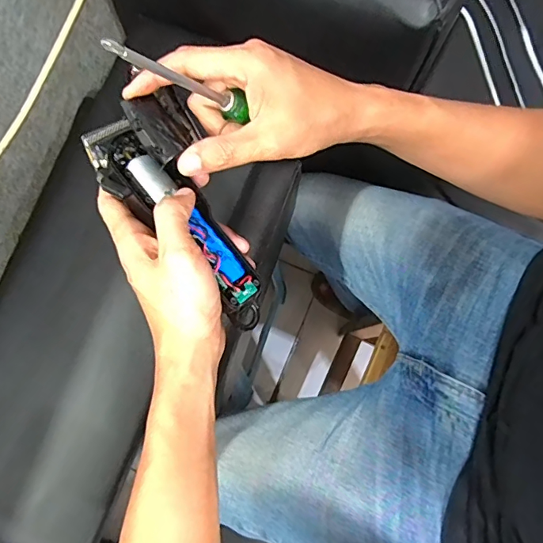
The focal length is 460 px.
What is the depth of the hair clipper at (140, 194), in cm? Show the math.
Opposite edges: (82, 135), (259, 316)
Actual size ≈ 18.2 cm
Size in pixels = √((259 − 82)² + (316 − 135)²) = 253 px
Depth = focal length × actual size / size in pixels = 460 × 18.2 / 253 = 33.1 cm
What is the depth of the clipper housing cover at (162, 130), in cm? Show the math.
Opposite edges: (138, 97), (177, 159)
Actual size ≈ 5.2 cm
Size in pixels = √((177 − 138)² + (159 − 97)²) = 73 px
Depth = focal length × actual size / size in pixels = 460 × 5.2 / 73 = 32.8 cm
